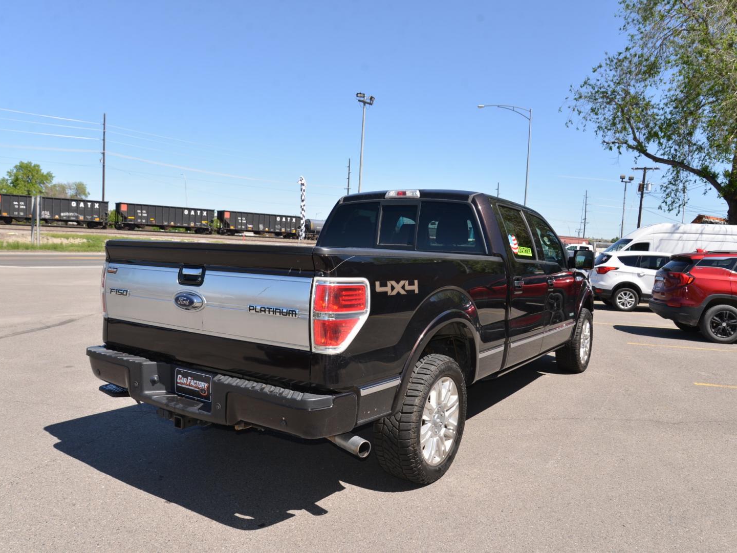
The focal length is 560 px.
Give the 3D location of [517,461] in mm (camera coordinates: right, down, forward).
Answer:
(1116, 1384, 4149)

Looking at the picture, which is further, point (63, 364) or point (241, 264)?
point (63, 364)

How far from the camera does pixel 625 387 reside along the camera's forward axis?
6.46 meters

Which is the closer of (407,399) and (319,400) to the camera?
(319,400)

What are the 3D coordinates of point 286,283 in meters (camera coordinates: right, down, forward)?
(-0.43, 0.04, 2.95)

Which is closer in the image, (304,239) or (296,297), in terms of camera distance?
(296,297)

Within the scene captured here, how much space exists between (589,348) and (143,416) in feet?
17.9

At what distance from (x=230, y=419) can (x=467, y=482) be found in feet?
5.63

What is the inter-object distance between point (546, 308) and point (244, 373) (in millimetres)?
3474

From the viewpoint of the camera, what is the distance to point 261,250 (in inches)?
119

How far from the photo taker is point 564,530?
3141 millimetres

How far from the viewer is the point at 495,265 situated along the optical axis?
175 inches

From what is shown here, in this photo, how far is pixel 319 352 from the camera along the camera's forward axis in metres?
2.88

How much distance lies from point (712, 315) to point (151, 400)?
32.6ft

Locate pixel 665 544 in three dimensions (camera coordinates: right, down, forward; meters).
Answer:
(1.62, 1.46, 3.01)

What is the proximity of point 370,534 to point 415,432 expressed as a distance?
64 cm

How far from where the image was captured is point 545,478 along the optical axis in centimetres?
385

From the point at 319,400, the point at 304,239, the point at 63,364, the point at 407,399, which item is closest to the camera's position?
the point at 319,400

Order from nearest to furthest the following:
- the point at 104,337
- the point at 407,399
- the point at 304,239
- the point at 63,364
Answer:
1. the point at 407,399
2. the point at 104,337
3. the point at 63,364
4. the point at 304,239

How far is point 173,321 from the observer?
3528mm

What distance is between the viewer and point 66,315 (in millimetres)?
10534

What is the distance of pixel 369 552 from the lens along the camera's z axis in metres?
2.90

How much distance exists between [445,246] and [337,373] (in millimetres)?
2383
